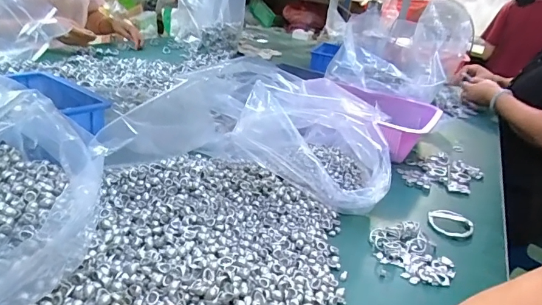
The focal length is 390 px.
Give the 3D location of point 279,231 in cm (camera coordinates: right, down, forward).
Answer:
(1.1, 9.6, 47.6)

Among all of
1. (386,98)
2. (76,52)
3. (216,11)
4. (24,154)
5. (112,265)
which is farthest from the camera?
(216,11)

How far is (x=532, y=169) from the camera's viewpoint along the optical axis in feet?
3.204

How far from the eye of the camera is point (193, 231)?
1.420ft

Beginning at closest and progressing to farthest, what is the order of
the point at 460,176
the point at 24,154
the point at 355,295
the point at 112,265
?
the point at 112,265, the point at 355,295, the point at 24,154, the point at 460,176

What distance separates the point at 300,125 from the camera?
0.608 metres

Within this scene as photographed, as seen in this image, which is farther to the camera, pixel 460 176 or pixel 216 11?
pixel 216 11

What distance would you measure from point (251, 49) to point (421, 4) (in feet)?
3.462

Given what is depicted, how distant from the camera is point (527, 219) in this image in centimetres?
109.0

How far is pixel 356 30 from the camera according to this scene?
1429mm

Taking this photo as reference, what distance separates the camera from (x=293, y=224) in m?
0.493

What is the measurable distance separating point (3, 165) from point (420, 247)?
1.629ft

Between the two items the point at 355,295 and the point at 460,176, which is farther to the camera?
the point at 460,176

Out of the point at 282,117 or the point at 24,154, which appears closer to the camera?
the point at 24,154

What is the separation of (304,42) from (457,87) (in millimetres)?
778

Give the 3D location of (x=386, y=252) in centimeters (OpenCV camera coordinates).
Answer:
(14.2, 12.2, 48.3)

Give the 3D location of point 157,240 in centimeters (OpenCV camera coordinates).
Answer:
(-12.0, 9.4, 41.8)

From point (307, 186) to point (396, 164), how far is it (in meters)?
0.251

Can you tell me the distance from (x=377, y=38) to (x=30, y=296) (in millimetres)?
1334

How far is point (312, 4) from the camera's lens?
8.299 feet

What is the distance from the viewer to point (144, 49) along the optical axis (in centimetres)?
129.0

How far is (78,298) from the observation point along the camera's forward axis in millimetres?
331

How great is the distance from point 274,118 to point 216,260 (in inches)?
9.46
